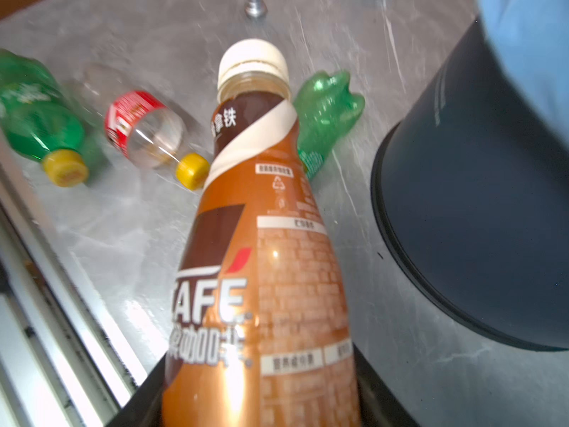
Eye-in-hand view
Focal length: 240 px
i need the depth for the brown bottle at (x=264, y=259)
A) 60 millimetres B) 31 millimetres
A
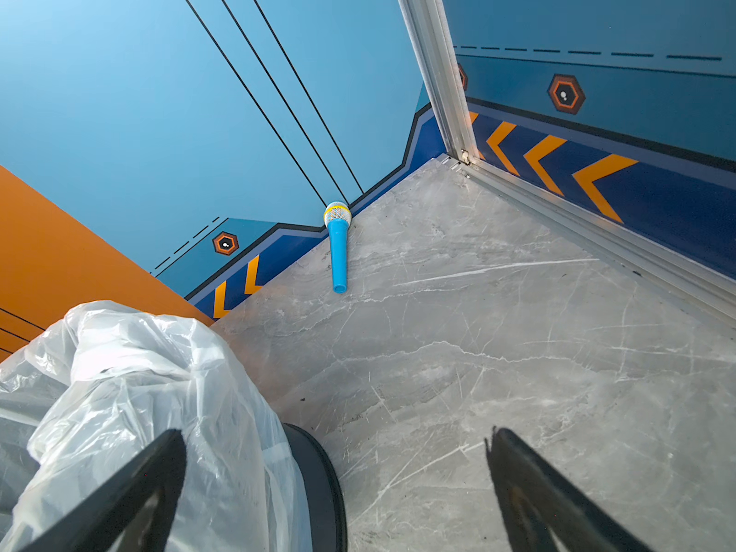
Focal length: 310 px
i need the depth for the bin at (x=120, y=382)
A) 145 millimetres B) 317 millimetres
A
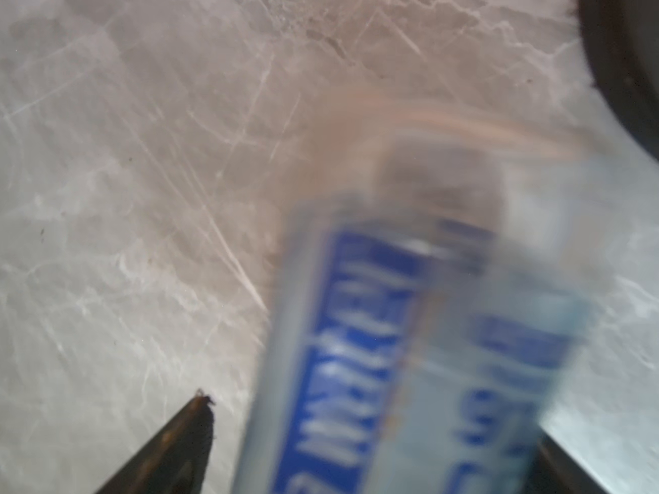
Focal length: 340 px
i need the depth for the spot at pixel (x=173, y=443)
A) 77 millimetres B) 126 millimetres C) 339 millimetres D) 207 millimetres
A
